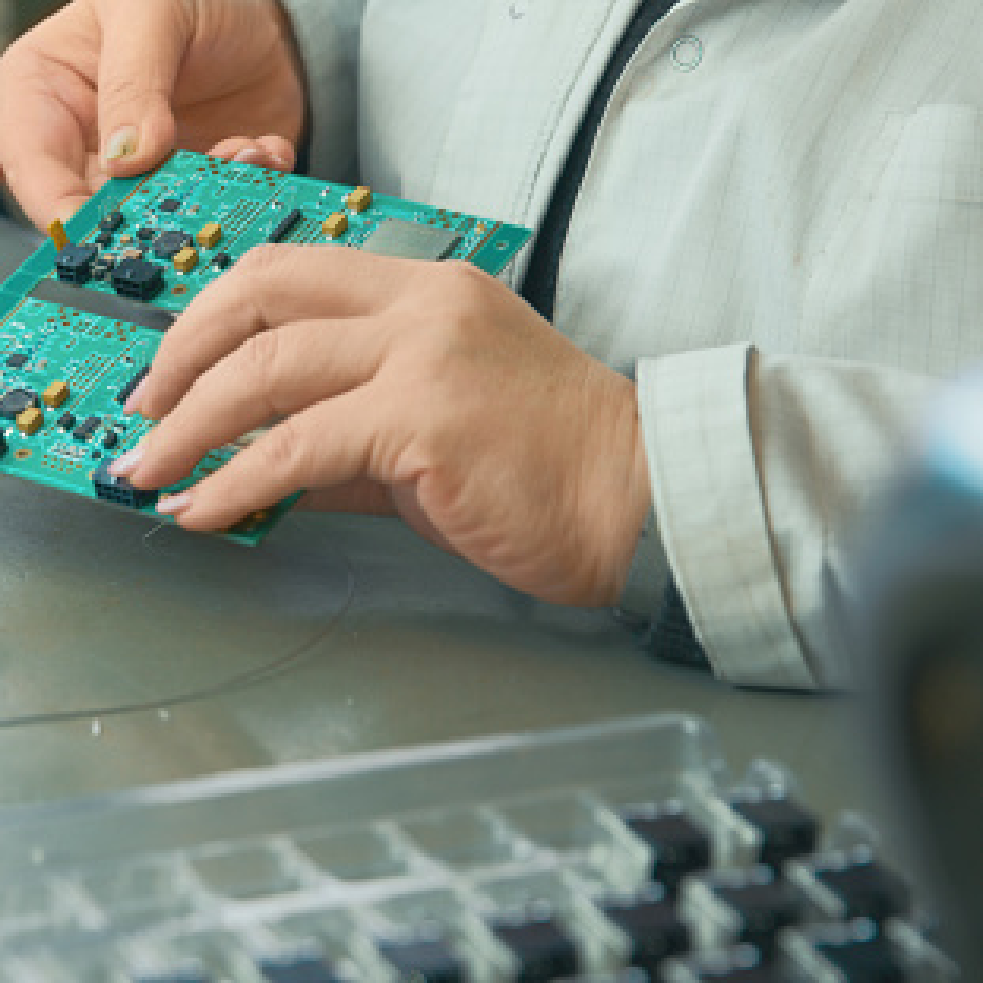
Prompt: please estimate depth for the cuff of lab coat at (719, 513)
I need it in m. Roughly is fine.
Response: 0.97 m

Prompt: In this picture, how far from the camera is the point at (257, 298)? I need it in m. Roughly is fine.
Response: 1.04 m

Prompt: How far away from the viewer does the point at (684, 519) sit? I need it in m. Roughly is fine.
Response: 0.98 m

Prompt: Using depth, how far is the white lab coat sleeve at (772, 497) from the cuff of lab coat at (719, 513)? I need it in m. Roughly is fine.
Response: 0.02 m

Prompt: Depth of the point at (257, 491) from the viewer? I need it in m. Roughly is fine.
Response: 1.02 m

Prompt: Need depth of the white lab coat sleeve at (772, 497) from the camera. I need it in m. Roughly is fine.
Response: 0.97 m

